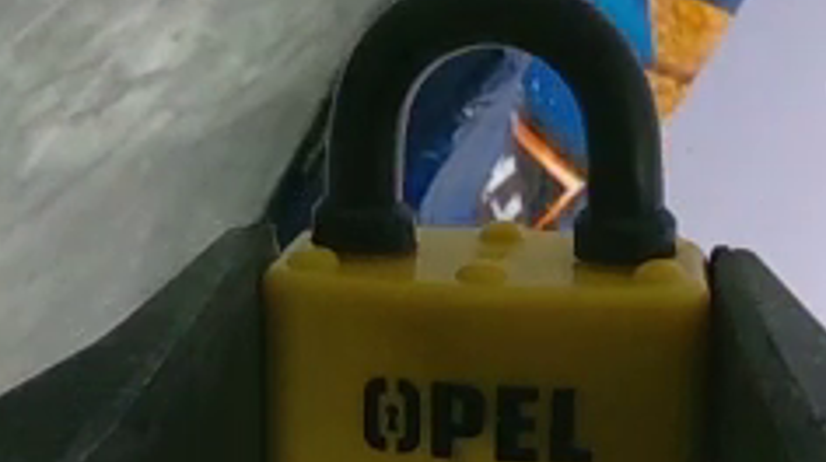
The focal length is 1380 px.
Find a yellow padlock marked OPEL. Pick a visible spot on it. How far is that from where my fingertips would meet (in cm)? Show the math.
Where the fingertips would meet: pixel (500, 256), depth ~ 14.9 cm
Yellow padlock marked OPEL: pixel (484, 397), depth ~ 12.6 cm
Ahead = object depth - fingertip depth = 12.6 - 14.9 = -2.3 cm
Right of the fingertips ~ -0.1 cm
Down from the fingertips ~ 1.0 cm
Straight-line distance = sqrt(ahead**2 + right**2 + down**2) = sqrt((-2.3)**2 + (-0.1)**2 + 1.0**2) = 2.5 cm
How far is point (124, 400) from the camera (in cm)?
9.3
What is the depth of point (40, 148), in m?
0.22
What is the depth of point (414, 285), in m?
0.13
